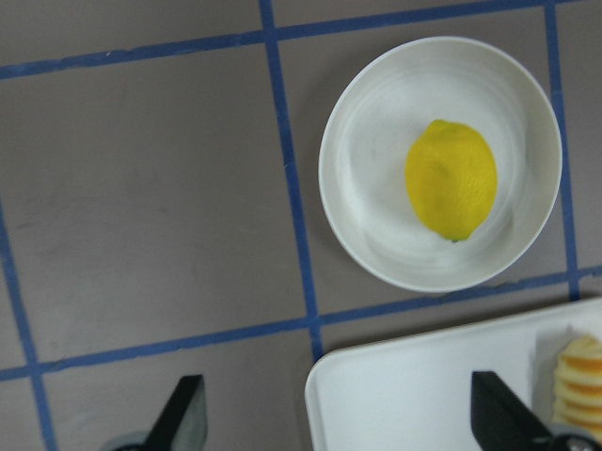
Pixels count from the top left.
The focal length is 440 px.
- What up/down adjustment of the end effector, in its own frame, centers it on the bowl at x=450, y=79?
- 0.154 meters up
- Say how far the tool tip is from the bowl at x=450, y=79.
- 0.286 meters
